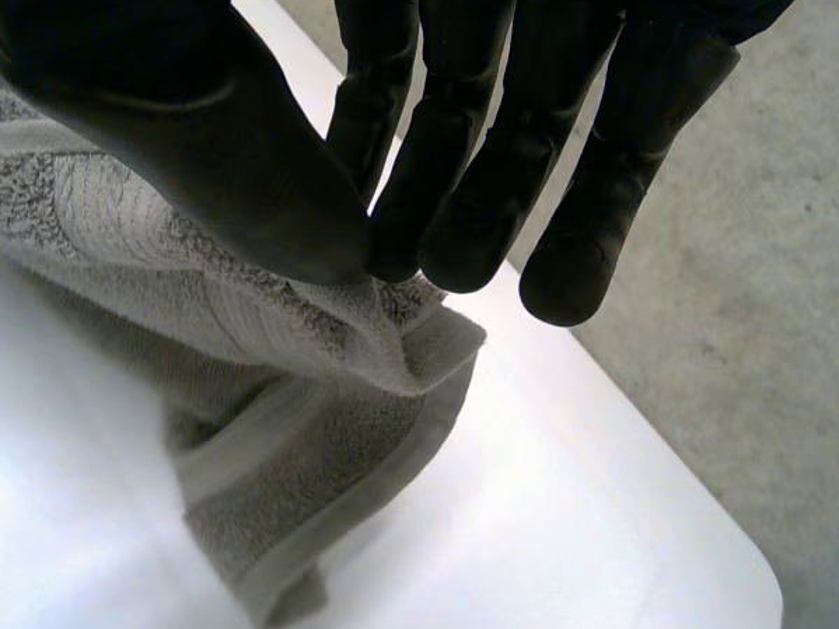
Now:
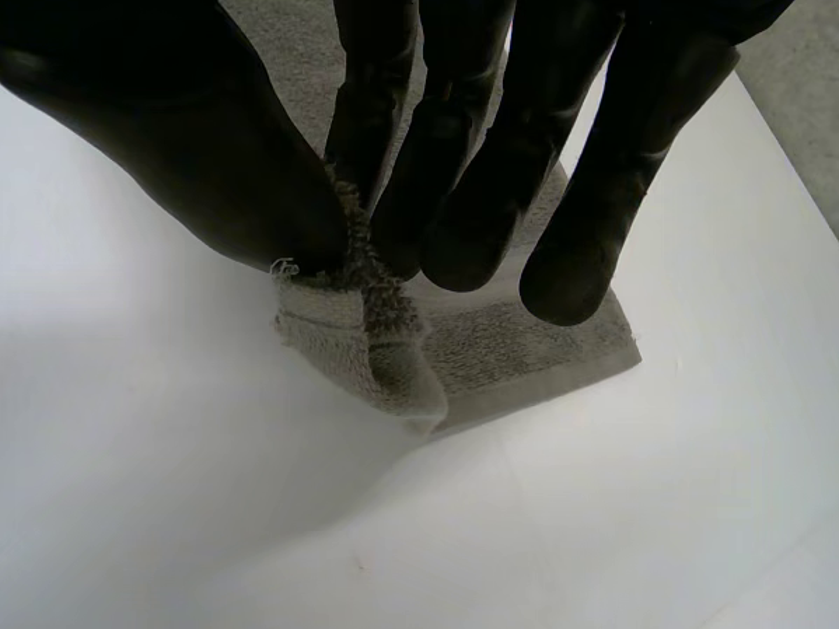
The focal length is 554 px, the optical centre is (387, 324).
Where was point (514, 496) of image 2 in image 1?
out of view
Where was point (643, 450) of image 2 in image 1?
out of view
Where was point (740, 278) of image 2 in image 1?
[499, 399]
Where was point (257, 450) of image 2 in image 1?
out of view
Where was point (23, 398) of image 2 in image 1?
out of view
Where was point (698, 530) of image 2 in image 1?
out of view
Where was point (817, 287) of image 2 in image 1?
[570, 390]
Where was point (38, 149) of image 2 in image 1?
out of view
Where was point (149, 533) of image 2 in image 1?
out of view
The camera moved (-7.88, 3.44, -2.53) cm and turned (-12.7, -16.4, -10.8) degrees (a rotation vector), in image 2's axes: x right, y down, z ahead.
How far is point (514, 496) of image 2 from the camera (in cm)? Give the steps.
In image 1: out of view, so can't triangulate
Depth by eye ≈ 31.0 cm
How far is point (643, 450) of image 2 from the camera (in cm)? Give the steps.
In image 1: out of view, so can't triangulate
Depth by eye ≈ 36.3 cm
